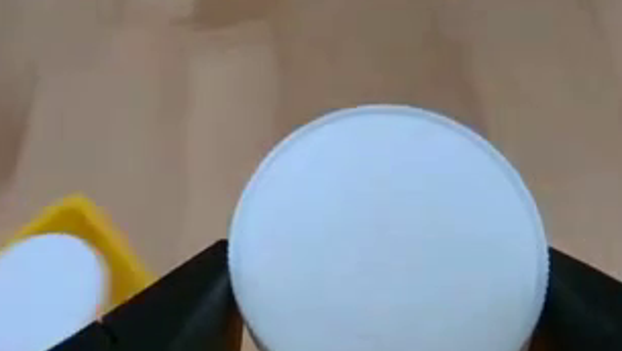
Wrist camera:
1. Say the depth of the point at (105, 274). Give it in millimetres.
About 207mm.
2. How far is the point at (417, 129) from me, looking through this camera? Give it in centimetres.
About 9.6cm.
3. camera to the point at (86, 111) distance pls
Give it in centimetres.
About 35.0cm.
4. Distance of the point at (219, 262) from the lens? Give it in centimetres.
About 9.7cm.
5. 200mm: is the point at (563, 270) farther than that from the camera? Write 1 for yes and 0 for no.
0
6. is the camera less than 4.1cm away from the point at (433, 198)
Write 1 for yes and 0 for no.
0
